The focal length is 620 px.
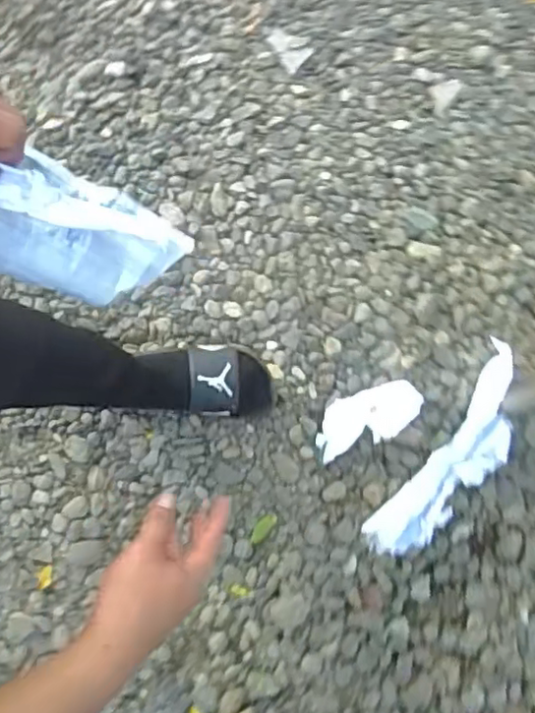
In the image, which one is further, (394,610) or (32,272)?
(394,610)

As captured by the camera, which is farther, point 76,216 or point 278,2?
point 278,2

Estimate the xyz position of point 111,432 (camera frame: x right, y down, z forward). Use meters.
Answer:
(-0.249, 0.109, 1.038)

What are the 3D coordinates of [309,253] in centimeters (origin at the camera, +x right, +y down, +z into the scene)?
(7.3, -18.9, 106.9)

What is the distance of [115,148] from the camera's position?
1110mm

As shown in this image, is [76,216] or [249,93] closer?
[76,216]

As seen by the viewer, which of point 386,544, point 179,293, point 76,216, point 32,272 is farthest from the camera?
point 179,293

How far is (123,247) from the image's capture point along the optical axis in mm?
640

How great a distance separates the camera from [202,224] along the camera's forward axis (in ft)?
3.561

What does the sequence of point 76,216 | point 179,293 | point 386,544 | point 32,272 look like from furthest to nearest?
point 179,293, point 386,544, point 32,272, point 76,216

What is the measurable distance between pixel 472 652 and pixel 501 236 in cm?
64.4

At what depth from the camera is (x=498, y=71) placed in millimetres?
1113

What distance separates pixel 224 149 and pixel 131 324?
0.360m

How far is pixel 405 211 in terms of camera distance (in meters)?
1.074

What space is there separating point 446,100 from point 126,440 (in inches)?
33.03

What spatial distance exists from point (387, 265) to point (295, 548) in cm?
47.7

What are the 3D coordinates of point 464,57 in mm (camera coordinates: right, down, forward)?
(382, -584, 1122)

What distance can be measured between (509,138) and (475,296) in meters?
0.315

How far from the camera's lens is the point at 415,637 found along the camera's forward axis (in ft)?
3.218

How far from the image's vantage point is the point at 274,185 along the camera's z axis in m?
1.089

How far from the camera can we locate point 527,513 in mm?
981

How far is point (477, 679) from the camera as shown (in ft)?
3.153

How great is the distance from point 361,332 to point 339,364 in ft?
0.208
